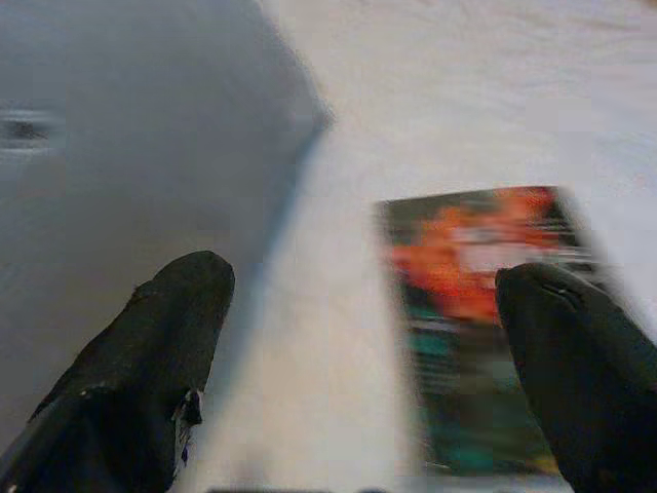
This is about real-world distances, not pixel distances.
| Euclidean pixel [280, 339]–pixel [603, 462] | 20.2 cm |
| sensor-to-pixel [280, 339] distance | 25.2 cm |
| camera-nearest of pixel [427, 456] and pixel [606, 345] | pixel [606, 345] |
| pixel [603, 462] depth | 6.5 cm |
| pixel [437, 235] z-depth | 31.2 cm |
| nearer the camera, pixel [580, 334] or pixel [462, 446] | pixel [580, 334] |
| pixel [437, 235] ↔ pixel [427, 456] distance | 15.7 cm |
